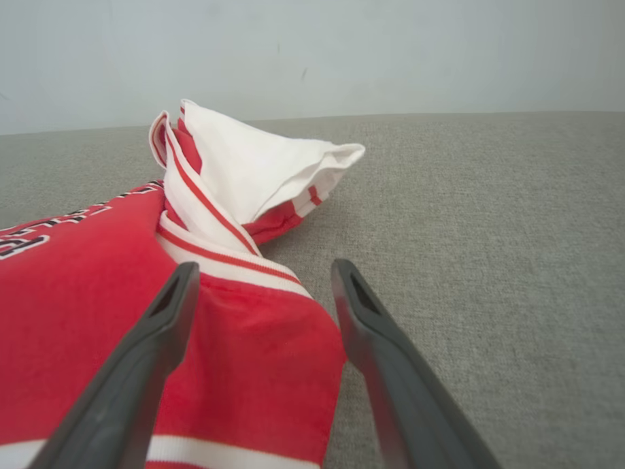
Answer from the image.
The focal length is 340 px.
If I'm looking through this camera, how far away is the spot at pixel (581,285)? Give it in m.
roughly 0.165 m
distance camera the spot at pixel (85,156)
Give it in m.
roughly 0.295 m
Please estimate how far the spot at pixel (491,197) lies from the spot at pixel (581,285). Give it in m.
roughly 0.069 m
What's farther from the viewpoint: the spot at pixel (575,29) or the spot at pixel (543,253)?
the spot at pixel (575,29)
how far away is the spot at pixel (81,65) from the camera in this shot
Give it in m.
roughly 0.480 m
Is the spot at pixel (496,305) or is the spot at pixel (491,197) the farther one from the camera?
the spot at pixel (491,197)
